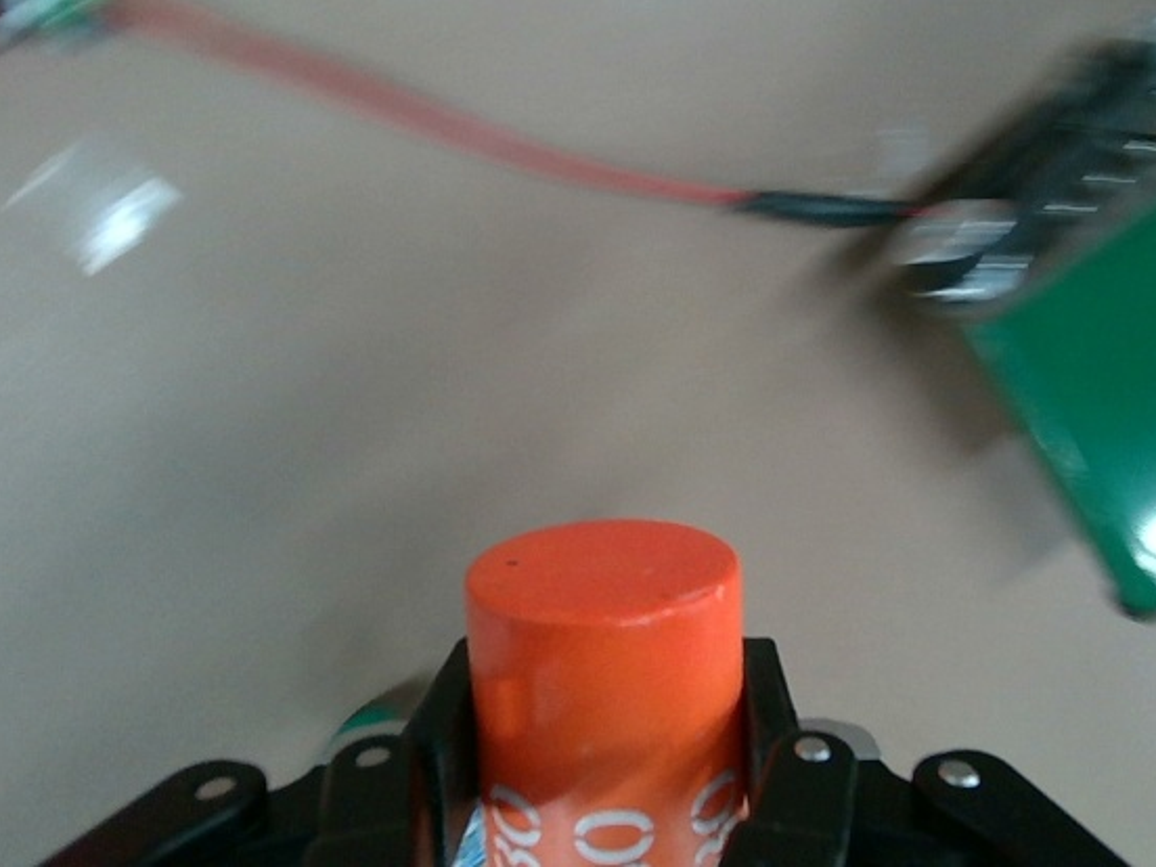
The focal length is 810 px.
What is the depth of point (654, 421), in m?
0.307
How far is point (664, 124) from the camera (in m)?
0.268
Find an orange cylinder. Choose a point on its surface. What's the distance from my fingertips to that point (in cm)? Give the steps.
Where the fingertips would meet: pixel (617, 680), depth ≈ 16.4 cm
Orange cylinder: pixel (604, 625), depth ≈ 11.4 cm
Forward = object depth − fingertip depth = 11.4 − 16.4 = -5.0 cm
Right of the fingertips ≈ 0.1 cm
Down from the fingertips ≈ -2.7 cm
Straight-line distance = √(forward² + right² + down²) = √((-5.0)² + 0.1² + (-2.7)²) = 5.7 cm
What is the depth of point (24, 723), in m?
0.302
